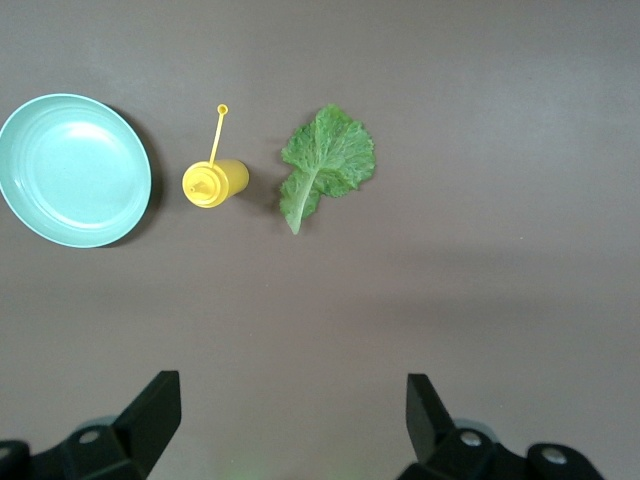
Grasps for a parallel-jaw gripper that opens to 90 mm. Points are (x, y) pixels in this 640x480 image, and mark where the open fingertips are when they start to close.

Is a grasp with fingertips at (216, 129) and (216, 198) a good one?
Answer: No

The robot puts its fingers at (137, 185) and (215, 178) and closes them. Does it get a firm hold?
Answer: No

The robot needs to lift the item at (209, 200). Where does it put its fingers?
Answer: [[198, 159], [216, 210]]

